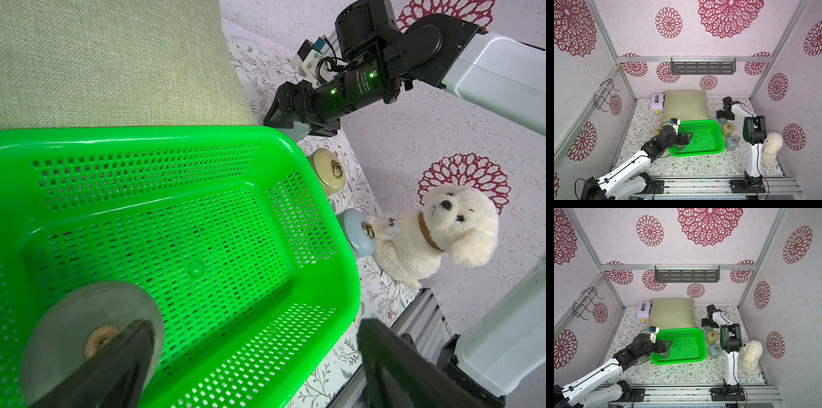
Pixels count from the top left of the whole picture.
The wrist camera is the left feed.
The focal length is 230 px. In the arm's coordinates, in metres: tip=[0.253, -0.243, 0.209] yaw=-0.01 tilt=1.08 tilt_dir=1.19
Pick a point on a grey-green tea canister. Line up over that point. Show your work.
Grey-green tea canister: at (66, 324)
Where the gripper would land: (154, 332)
Error right in the image ~ -0.072 m
Error up in the image ~ 0.004 m
Image right, in the arm's axes = (cos(yaw), sin(yaw)) = (cos(-0.01), sin(-0.01)) = (1.000, -0.010)
Image up, in the arm's axes = (-sin(yaw), cos(yaw)) = (0.010, 1.000)
Move = error right * image right + error up * image up = -0.072 * (1.000, -0.010) + 0.004 * (0.010, 1.000) = (-0.072, 0.005) m
Goal = tip + move = (0.253, -0.243) + (-0.072, 0.005) = (0.181, -0.238) m
Distance to move = sqrt((-0.072)**2 + 0.005**2) = 0.072 m
Lined up before moving (within 0.02 m)? 0.072 >= 0.02, so no
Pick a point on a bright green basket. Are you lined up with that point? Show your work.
Bright green basket: at (163, 136)
Where the gripper would land: (154, 332)
Error right in the image ~ -0.045 m, ignoring height (the point only appears right of the landing spot because of the viewpoint)
Error up in the image ~ 0.163 m
Image right, in the arm's axes = (cos(yaw), sin(yaw)) = (cos(-0.01), sin(-0.01)) = (1.000, -0.010)
Image up, in the arm's axes = (-sin(yaw), cos(yaw)) = (0.010, 1.000)
Move = error right * image right + error up * image up = -0.045 * (1.000, -0.010) + 0.163 * (0.010, 1.000) = (-0.043, 0.163) m
Goal = tip + move = (0.253, -0.243) + (-0.043, 0.163) = (0.210, -0.080) m
Distance to move = sqrt((-0.043)**2 + 0.163**2) = 0.169 m
Lined up (within 0.02 m)? 0.169 >= 0.02, so no
